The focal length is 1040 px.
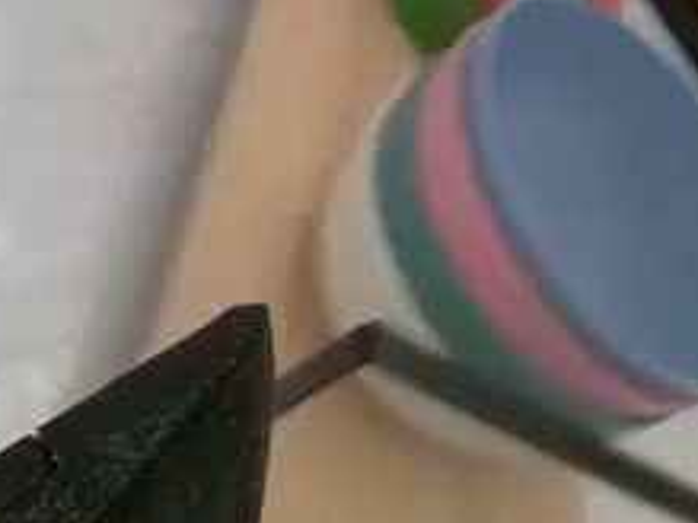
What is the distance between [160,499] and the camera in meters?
0.074

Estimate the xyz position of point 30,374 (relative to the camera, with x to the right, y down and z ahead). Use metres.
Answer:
(-0.109, 0.038, 0.368)

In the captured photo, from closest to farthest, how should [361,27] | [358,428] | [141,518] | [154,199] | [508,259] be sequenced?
[141,518] < [508,259] < [358,428] < [154,199] < [361,27]

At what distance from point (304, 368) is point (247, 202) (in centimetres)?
17.1

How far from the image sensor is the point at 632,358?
298mm

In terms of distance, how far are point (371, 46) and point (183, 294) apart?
0.610 ft

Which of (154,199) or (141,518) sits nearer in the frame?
(141,518)

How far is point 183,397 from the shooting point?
0.084m

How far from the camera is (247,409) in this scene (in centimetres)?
9.4

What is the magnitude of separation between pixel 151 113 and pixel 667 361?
248 millimetres

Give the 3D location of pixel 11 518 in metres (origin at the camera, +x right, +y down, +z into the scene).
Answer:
(-0.020, 0.015, 0.066)

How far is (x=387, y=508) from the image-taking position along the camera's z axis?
369 mm

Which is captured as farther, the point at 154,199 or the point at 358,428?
the point at 154,199

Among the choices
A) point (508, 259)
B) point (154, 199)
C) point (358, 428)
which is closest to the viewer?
point (508, 259)

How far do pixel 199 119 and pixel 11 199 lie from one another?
0.103 meters

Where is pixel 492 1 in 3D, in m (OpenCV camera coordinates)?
(0.069, -0.124, 0.480)

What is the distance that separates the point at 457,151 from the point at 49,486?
0.817ft

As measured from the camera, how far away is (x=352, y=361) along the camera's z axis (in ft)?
0.757

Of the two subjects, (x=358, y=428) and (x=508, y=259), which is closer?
(x=508, y=259)

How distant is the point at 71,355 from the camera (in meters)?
0.380

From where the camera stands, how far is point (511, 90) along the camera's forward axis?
1.163ft

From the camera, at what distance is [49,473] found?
7.1cm

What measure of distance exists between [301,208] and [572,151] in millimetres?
112
